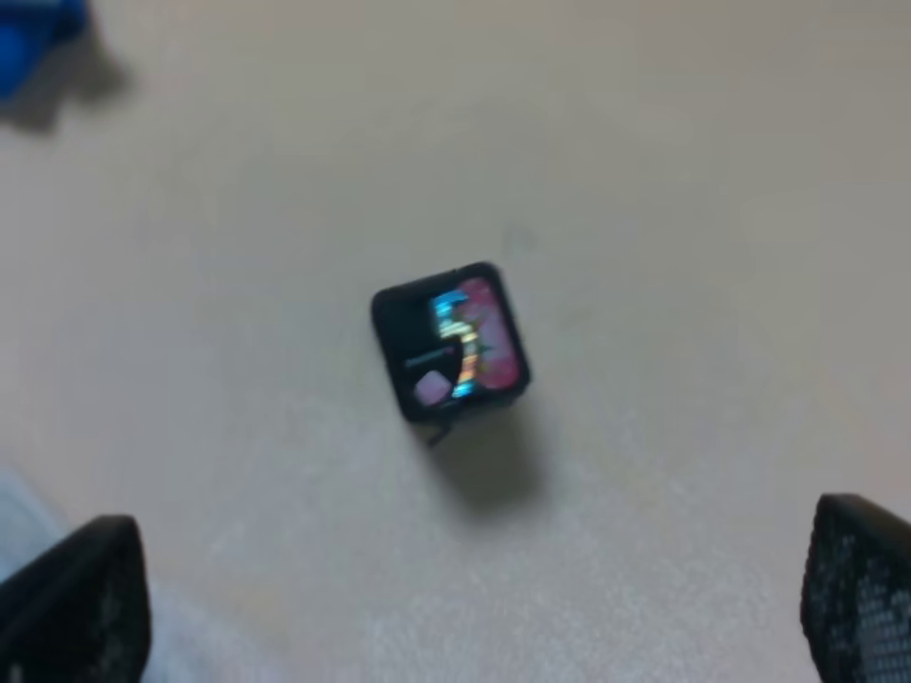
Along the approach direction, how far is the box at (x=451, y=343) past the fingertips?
Roughly 13.6 centimeters.
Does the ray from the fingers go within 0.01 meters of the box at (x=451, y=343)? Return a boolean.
False
